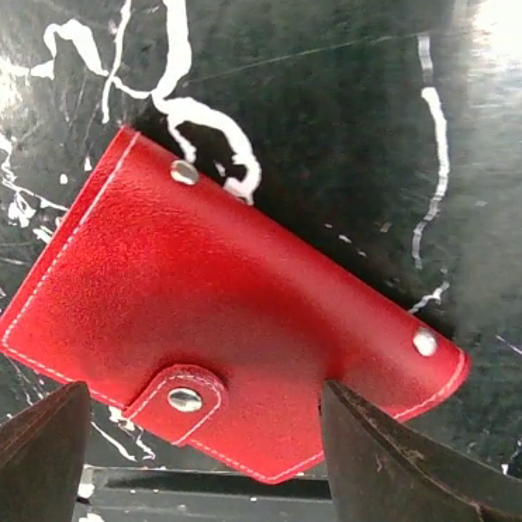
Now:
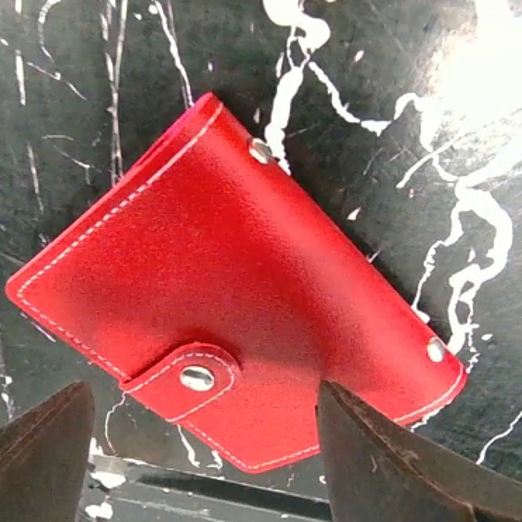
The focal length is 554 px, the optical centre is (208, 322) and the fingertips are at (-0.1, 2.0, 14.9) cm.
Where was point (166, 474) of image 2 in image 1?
[132, 476]
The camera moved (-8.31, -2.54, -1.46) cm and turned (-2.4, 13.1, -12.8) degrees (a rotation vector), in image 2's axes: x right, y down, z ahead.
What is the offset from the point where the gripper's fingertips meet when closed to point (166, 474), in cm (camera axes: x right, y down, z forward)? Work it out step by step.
Same point in image 1: (132, 476)
Lens distortion: small
Corrected for the turn = (132, 476) rotated by (2.4, -13.1, 12.8) degrees = (-34, 424)
Shift in x = -34 - 166 = -200 px
Pixels from centre = -34 - 208 = -242 px
Depth = (focal length * move right - pixels from centre * move ahead) / shift = (554 * (-8.31) - (-242) * (-1.46)) / (-200) = (-4603.74 - 353.32) / (-200) = -4957.06 / (-200) = 24.8 cm
Right of the camera = (x - centre x) * depth / focal length = (166 - 208) * 24.8 / 554 = -1.9 cm
Down from the camera = (y - centre y) * depth / focal length = (474 - 322) * 24.8 / 554 = 6.8 cm
From the fingertips = (right, down, depth) - fingertips = (-1.9, 6.8, 24.8) - (-0.1, 2.0, 14.9) = (-1.8, 4.8, 9.9) cm
Between the fingers? no
